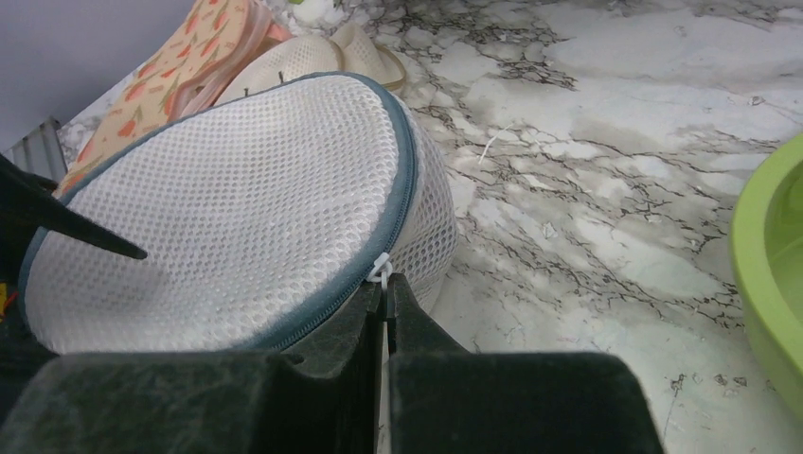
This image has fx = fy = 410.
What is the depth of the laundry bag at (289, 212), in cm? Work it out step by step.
Physical span ~ 16.7 cm
Edge pixels: (19, 283), (445, 172)
Apparent span = sqrt((445 - 19)**2 + (283 - 172)**2) = 440 px
Distance from the camera = focal length * physical span / apparent span = 410 * 16.7 / 440 = 15.6 cm
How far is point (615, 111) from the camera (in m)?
0.270
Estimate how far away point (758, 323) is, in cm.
12.5
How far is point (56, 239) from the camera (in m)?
0.162
